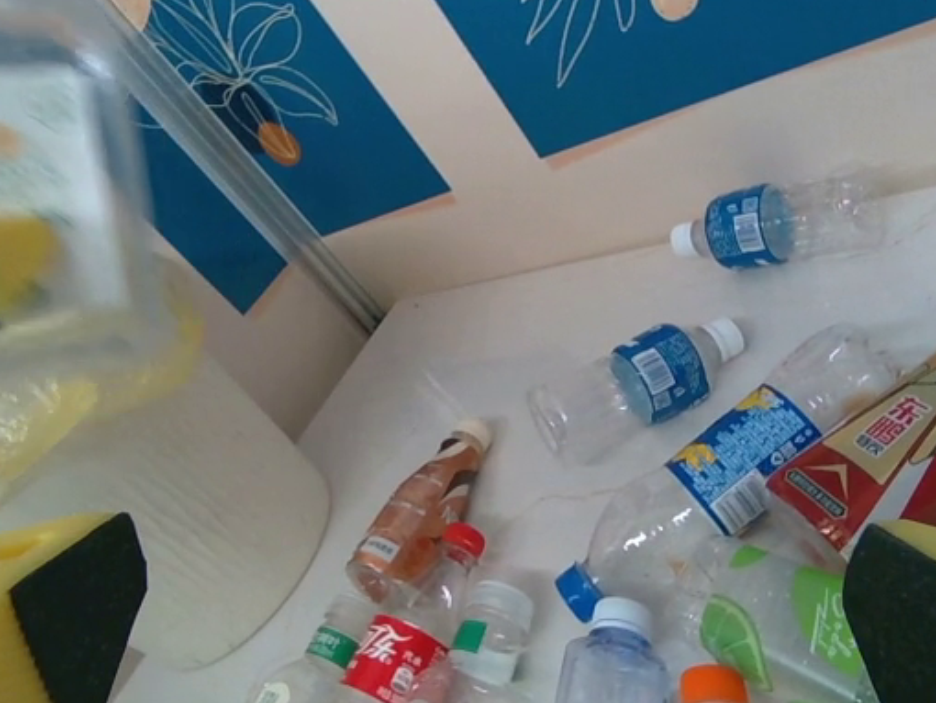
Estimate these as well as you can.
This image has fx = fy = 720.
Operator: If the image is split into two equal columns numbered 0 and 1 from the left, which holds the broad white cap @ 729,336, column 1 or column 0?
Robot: Column 1.
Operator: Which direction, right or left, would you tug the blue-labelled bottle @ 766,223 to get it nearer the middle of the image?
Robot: Left.
